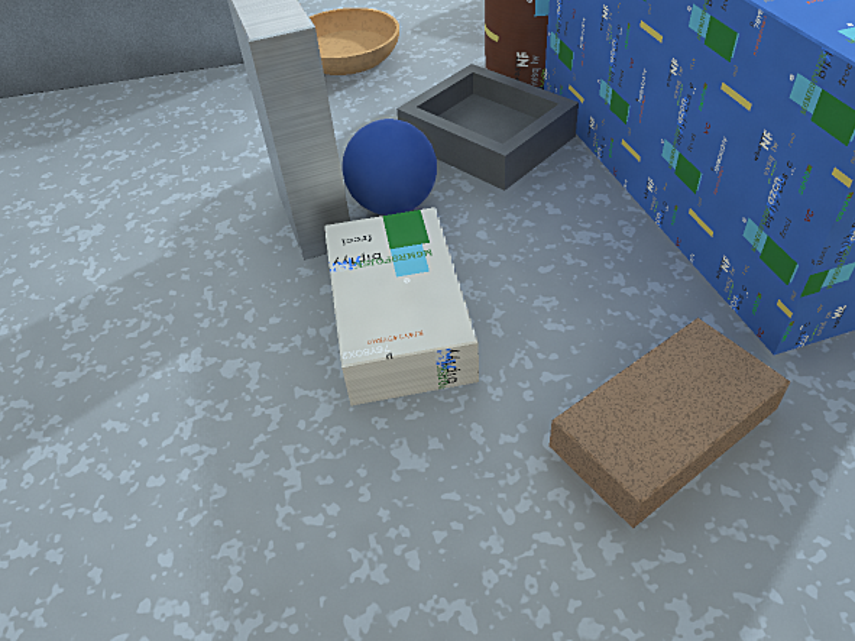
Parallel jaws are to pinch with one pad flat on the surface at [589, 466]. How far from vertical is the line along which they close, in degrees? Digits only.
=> 89
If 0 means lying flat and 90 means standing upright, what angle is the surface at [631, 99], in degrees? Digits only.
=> 90
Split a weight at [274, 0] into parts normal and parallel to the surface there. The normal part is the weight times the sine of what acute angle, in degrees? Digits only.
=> 90
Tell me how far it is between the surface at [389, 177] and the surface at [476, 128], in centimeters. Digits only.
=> 11
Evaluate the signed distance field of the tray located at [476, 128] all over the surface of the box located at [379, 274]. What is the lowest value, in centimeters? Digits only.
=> 6
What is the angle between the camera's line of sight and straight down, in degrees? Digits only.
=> 43
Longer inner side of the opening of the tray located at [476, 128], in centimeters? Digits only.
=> 7
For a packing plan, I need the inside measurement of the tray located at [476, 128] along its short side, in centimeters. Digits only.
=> 6
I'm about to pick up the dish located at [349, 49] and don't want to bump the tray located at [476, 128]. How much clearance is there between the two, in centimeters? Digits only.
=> 8
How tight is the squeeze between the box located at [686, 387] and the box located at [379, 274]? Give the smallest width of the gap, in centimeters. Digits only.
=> 4
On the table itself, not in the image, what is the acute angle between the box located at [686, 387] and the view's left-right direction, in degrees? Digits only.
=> 36
